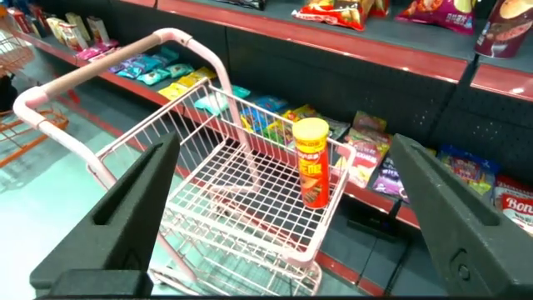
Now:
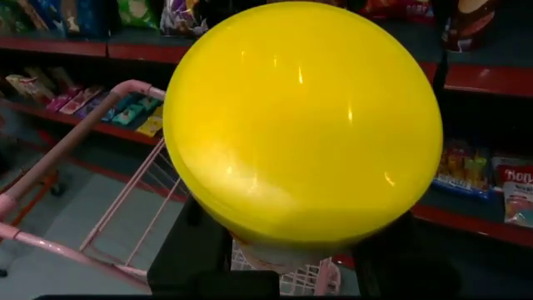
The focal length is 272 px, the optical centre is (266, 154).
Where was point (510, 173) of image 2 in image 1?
[511, 202]
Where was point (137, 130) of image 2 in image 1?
[159, 92]
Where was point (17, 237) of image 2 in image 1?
[41, 126]
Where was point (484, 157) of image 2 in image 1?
[489, 183]
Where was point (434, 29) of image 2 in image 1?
[470, 38]
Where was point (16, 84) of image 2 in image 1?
[54, 27]
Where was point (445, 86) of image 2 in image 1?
[471, 84]
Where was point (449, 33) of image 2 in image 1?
[485, 37]
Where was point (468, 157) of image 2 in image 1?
[473, 180]
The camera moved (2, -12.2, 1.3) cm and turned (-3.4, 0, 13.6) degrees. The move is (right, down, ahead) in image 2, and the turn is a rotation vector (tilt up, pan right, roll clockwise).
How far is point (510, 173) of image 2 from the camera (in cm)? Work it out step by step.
In image 1: (511, 202)
Lens distortion: small
With the camera's turn undone = (511, 202) rotated by (3.4, 0, -13.6) degrees = (513, 127)
Disparity in y = 127 − 173 = -46 px
Pixels from centre = 127 − 154 = -27 px
Depth = (focal length × move down − pixels from centre × move ahead) ÷ disparity = (272 × (-12.2) − (-27) × 1.3) ÷ (-46) = (-3318.4 − (-35.1)) ÷ (-46) = -3283.3 ÷ (-46) = 71.4 cm
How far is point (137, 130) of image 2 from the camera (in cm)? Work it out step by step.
In image 1: (159, 92)
Lens distortion: small
With the camera's turn undone = (159, 92) rotated by (3.4, 0, -13.6) degrees = (144, 102)
Disparity in y = 102 − 130 = -28 px
Pixels from centre = 102 − 154 = -52 px
Depth = (focal length × move down − pixels from centre × move ahead) ÷ disparity = (272 × (-12.2) − (-52) × 1.3) ÷ (-28) = (-3318.4 − (-67.6)) ÷ (-28) = -3250.8 ÷ (-28) = 116.1 cm
